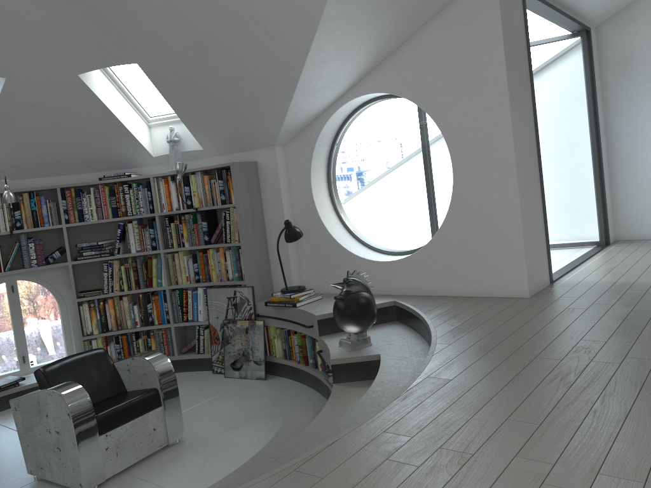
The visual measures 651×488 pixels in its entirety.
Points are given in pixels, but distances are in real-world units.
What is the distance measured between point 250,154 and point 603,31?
4.24 metres

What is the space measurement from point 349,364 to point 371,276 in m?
1.34

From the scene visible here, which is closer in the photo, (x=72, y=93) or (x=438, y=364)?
(x=438, y=364)

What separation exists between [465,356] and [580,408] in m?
0.85

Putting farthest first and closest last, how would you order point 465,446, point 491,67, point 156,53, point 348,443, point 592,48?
point 592,48 → point 156,53 → point 491,67 → point 348,443 → point 465,446

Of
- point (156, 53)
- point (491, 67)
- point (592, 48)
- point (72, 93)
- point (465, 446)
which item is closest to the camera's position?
point (465, 446)

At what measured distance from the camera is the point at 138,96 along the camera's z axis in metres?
18.7

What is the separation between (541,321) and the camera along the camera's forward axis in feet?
11.7

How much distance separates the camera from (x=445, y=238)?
4595 mm

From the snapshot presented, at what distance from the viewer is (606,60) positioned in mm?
6409

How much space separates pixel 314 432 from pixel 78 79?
363 cm

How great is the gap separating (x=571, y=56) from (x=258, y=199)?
982 inches

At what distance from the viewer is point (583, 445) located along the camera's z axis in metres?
1.94

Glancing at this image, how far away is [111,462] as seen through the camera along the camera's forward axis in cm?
359

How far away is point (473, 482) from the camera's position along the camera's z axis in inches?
70.5

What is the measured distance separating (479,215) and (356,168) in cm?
3164

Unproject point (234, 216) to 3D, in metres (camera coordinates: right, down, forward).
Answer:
(-0.88, -0.10, 5.42)

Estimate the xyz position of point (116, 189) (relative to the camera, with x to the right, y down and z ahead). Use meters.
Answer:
(-2.13, -0.39, 5.75)

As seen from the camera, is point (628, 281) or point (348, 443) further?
point (628, 281)

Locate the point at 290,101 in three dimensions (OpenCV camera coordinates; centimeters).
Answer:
(-29, -104, 469)

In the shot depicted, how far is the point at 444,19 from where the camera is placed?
437 centimetres

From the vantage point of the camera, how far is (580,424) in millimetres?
2104
